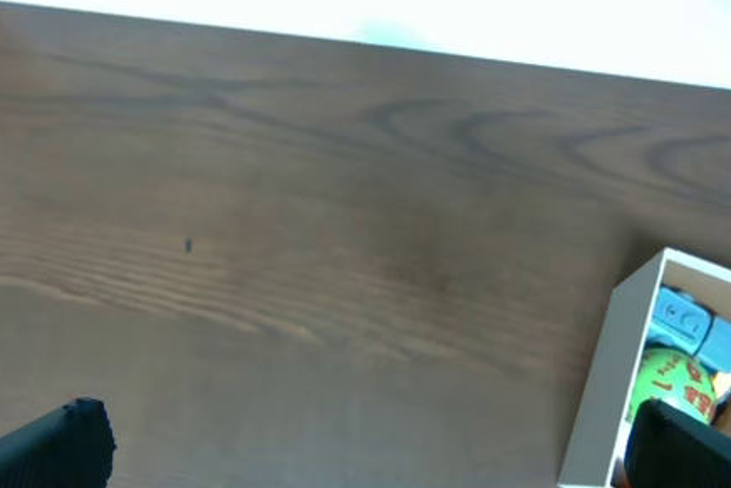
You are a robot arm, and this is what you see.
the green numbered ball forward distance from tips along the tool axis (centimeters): 23.3
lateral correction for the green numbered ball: right
